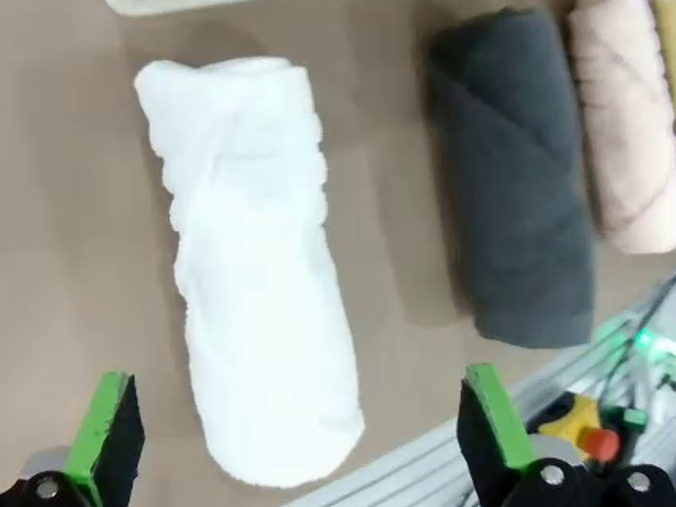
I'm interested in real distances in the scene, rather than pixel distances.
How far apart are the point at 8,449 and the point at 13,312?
8.1 centimetres

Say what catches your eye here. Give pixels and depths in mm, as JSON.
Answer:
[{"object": "white towel", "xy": [254, 279], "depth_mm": 252}]

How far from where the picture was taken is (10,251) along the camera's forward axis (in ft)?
0.86

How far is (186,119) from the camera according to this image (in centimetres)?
23.6

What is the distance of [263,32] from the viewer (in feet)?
1.02

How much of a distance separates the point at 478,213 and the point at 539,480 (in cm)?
26.3

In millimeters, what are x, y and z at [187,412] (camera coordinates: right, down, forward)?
(-87, 94, 321)

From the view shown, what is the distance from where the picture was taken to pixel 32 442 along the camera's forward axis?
279 millimetres

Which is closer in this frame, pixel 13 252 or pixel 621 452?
pixel 13 252

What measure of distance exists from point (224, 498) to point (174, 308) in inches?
5.17

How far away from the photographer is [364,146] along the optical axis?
1.154ft

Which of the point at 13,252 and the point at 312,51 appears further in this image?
the point at 312,51

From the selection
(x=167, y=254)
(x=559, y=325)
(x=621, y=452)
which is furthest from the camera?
(x=621, y=452)

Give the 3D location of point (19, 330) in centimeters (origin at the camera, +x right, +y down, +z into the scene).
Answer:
(-16.7, 4.3, 27.0)

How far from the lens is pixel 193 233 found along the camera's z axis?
0.25m

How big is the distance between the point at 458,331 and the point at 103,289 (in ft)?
0.81

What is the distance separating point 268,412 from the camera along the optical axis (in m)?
0.26

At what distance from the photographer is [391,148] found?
0.36 meters
